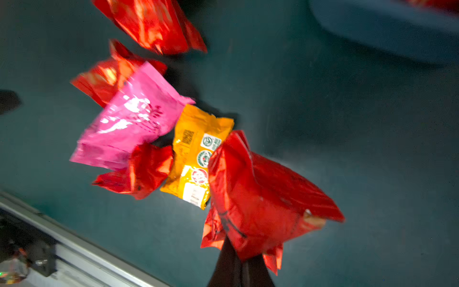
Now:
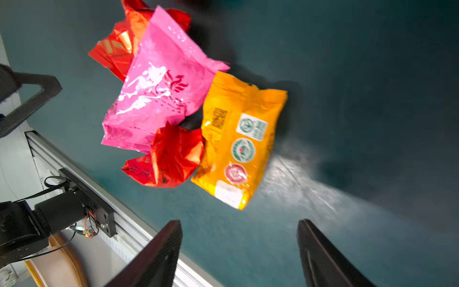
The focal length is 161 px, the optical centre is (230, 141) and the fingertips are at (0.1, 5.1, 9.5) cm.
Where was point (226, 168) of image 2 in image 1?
[193, 172]
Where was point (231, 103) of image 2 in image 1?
[197, 126]
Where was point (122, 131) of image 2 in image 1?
[95, 149]
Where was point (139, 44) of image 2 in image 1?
[125, 82]
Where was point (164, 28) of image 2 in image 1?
[150, 74]
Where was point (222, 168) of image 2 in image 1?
[189, 173]
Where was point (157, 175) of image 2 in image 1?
[133, 183]
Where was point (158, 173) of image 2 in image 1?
[134, 181]
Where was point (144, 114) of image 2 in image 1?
[123, 134]
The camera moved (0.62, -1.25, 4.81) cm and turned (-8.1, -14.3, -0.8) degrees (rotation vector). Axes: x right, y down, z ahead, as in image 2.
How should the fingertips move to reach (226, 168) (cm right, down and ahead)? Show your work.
In image 1: (193, 172)
Lens distortion: small
With the camera's turn undone = (193, 172) rotated by (8.1, 14.3, 0.8) degrees = (234, 148)
Disparity in y = 148 - 168 = -20 px
Pixels from centre = 148 - 141 = 7 px
Depth = (focal length * move down - pixels from centre * move ahead) / disparity = (161 * (-1.25) - 7 * 4.81) / (-20) = (-201.25 - 33.67) / (-20) = -234.92 / (-20) = 11.7 cm
Right of the camera ≈ -0.3 cm
Down from the camera ≈ 1.8 cm
Offset = (right, down, depth) - fingertips = (-0.3, 1.8, 11.7) - (0.1, 5.1, 9.5) = (-0.4, -3.3, 2.2) cm
Between the fingers? no
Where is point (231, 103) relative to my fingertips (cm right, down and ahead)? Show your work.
In image 1: (197, 126)
Lens distortion: small
With the camera's turn undone = (197, 126) rotated by (8.1, 14.3, 0.8) degrees = (238, 103)
Disparity in x = 238 - 231 = 7 px, too small to triangulate
Estimated depth ≈ 10.9 cm
Right of the camera ≈ 0.1 cm
Down from the camera ≈ -2.4 cm
Offset = (right, down, depth) - fingertips = (0.1, -2.4, 10.9) - (0.1, 5.1, 9.5) = (0.0, -7.5, 1.4) cm
Between the fingers? no
